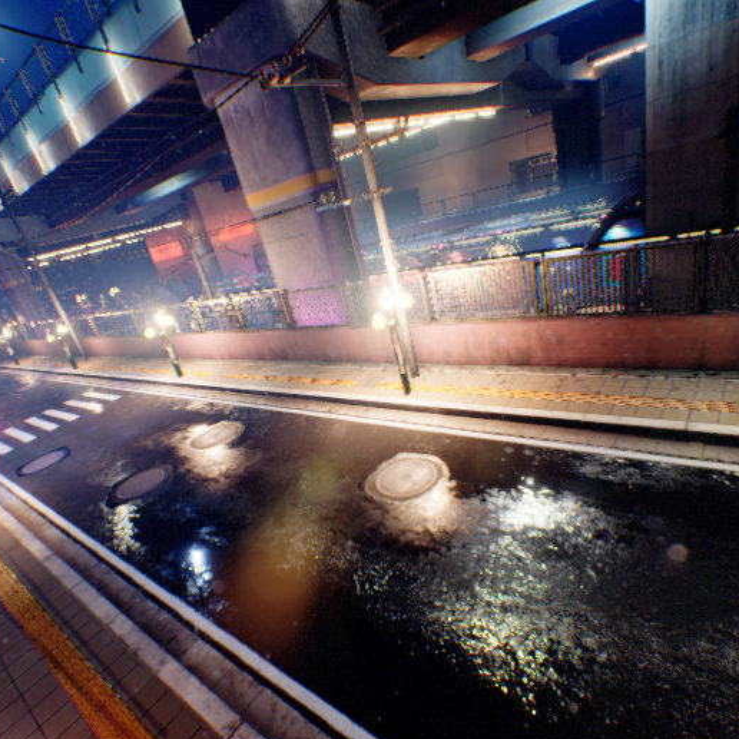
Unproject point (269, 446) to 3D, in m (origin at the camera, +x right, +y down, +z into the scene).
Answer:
(-2.22, 1.73, 9.99)

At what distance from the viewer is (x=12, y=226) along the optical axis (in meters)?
33.1

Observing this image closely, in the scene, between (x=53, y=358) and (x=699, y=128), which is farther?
(x=53, y=358)

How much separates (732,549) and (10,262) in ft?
139

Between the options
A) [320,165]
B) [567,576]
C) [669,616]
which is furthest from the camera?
[320,165]

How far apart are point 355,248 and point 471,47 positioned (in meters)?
10.3

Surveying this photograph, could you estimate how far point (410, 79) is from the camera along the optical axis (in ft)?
52.3

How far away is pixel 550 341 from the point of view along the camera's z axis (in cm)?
949

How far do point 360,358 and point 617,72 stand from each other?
45378 mm

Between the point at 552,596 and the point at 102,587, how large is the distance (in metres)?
6.48

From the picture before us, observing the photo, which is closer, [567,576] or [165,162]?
[567,576]

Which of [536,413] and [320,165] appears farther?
[320,165]

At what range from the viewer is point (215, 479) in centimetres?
917

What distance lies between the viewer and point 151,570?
689 centimetres

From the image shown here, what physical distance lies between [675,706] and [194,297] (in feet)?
121

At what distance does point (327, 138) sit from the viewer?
13525mm

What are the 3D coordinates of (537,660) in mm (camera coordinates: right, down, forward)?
(1615, 2820, 4288)

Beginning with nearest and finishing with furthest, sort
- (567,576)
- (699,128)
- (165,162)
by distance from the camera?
(567,576) → (699,128) → (165,162)

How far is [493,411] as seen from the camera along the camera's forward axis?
861cm

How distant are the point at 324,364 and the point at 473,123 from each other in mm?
47057

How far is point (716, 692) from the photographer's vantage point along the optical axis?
12.2 feet

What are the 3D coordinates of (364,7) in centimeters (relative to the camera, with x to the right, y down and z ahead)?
(-18, -1038, 1405)

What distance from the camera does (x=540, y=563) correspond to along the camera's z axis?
5.36m
